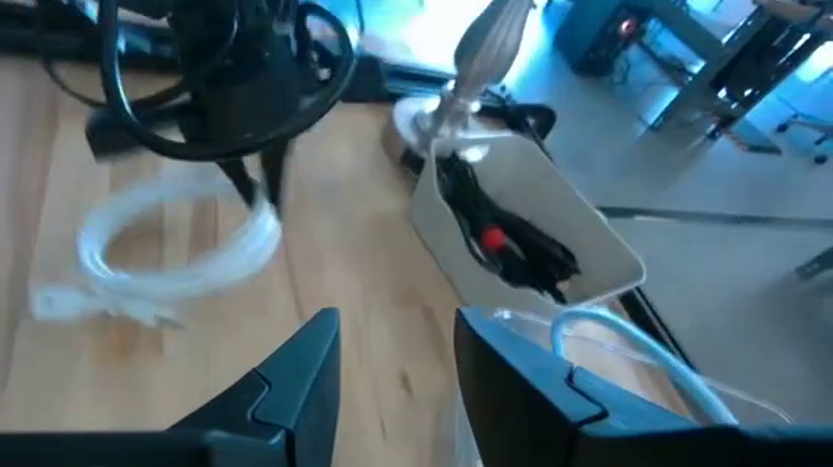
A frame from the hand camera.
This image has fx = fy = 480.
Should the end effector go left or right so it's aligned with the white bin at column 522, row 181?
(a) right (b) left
a
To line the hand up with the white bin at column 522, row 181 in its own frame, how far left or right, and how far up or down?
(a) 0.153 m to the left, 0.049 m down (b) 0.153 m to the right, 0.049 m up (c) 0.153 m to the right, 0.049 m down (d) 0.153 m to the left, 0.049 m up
c
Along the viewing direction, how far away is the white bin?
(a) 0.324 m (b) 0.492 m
b
